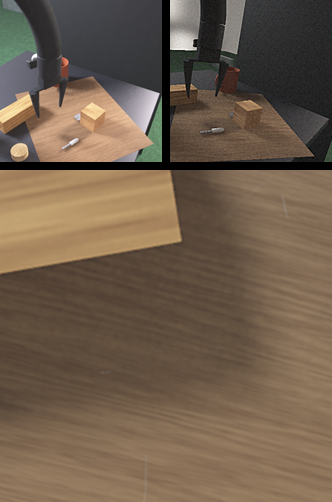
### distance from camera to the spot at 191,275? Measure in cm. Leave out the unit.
18.2

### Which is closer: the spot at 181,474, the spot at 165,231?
spot at 165,231

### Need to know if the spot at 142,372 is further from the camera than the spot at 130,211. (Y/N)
Y.

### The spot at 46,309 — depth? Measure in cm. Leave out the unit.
18.4

